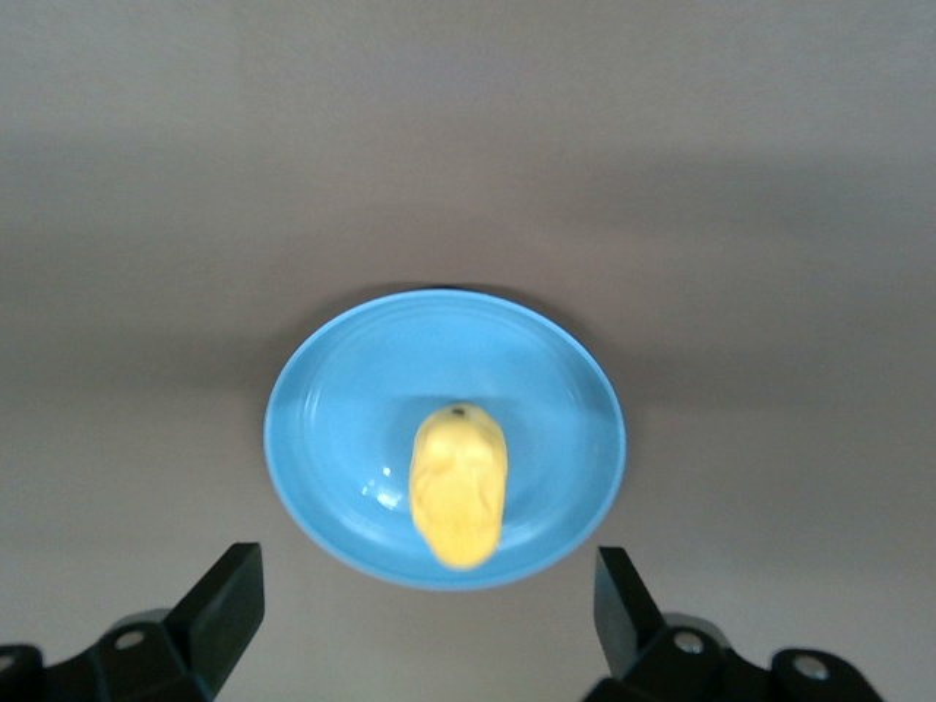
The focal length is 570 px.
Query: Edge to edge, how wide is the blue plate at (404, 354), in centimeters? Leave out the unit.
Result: 19.8
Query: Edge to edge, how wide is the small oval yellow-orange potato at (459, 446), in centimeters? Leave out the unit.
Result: 4.9
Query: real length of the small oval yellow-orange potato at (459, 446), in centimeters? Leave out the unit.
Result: 8.8
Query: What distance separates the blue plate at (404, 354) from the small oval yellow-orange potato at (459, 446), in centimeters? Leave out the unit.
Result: 6.0
